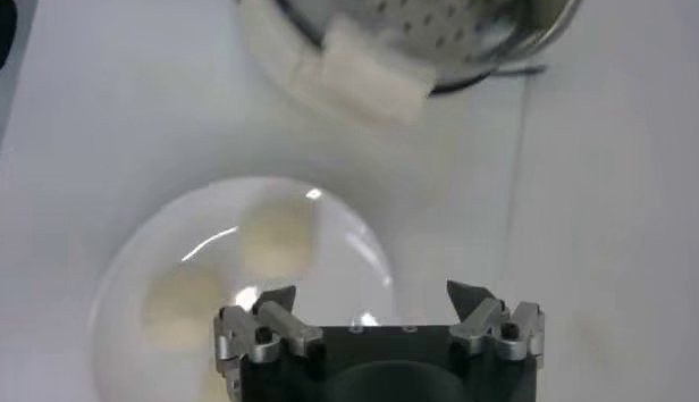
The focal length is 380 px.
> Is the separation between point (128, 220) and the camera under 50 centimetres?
yes
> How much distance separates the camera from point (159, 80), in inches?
15.5 inches
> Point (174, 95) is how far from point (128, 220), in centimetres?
13.7 centimetres
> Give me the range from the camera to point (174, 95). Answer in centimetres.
39.8 centimetres
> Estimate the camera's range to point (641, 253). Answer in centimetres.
38.7 centimetres
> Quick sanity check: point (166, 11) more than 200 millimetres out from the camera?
yes
